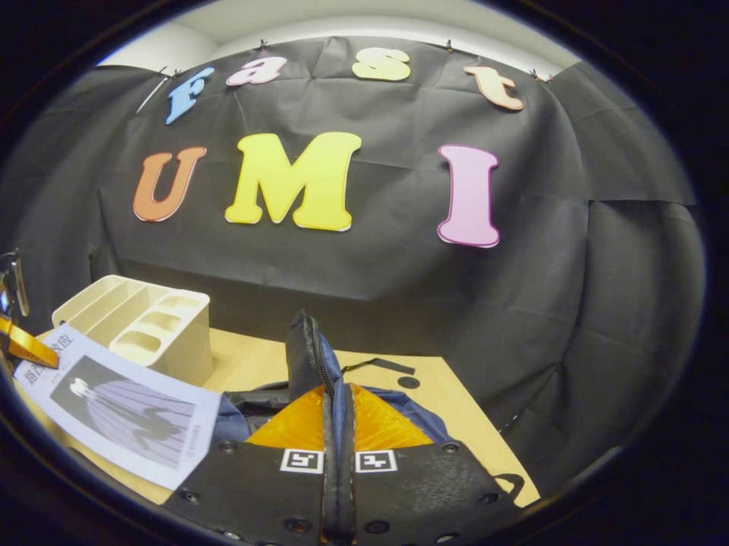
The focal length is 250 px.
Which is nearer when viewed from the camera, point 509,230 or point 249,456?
point 249,456

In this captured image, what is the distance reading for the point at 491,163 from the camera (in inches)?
20.58

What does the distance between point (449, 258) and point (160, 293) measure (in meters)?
0.666

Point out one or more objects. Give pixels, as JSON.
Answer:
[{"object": "blue schoolbag", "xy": [310, 356]}]

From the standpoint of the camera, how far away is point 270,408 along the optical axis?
326 mm

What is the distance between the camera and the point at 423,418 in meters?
0.334

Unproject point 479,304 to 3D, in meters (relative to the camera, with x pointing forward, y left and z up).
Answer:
(0.604, -0.305, -0.085)

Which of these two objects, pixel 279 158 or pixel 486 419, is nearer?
pixel 486 419

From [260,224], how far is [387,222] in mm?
320

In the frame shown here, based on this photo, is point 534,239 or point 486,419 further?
point 534,239

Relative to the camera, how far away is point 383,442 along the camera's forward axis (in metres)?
0.073

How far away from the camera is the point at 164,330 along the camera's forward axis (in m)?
0.315

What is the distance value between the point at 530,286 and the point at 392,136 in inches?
22.39

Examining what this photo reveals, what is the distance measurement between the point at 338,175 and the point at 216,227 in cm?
36.7

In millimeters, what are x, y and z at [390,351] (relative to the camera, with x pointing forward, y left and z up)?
(662, -78, -244)

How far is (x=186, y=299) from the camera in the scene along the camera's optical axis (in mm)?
394

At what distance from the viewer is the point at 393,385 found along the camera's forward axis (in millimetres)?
520

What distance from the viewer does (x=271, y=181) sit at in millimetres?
588
